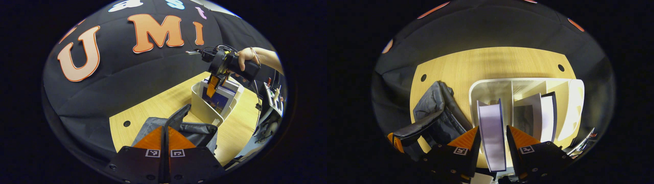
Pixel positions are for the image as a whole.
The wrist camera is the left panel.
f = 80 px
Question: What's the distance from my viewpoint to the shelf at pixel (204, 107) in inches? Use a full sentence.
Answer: From the lens, the shelf at pixel (204, 107) is about 14.0 inches away.

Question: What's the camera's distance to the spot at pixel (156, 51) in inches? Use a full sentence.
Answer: Relative to the camera, the spot at pixel (156, 51) sits at a depth of 17.4 inches.

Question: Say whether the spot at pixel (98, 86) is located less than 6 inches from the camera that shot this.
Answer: no

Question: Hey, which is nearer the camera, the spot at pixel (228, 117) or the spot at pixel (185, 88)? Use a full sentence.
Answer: Looking at the spot at pixel (228, 117) and the spot at pixel (185, 88), what sits nearer the lens is the spot at pixel (228, 117).

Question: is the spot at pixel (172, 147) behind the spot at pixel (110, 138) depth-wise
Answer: no

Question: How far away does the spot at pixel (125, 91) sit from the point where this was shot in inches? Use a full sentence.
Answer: The spot at pixel (125, 91) lies at roughly 19.9 inches from the camera.

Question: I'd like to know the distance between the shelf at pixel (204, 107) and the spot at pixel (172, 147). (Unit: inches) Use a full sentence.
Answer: distance from the shelf at pixel (204, 107) to the spot at pixel (172, 147) is roughly 13.4 inches

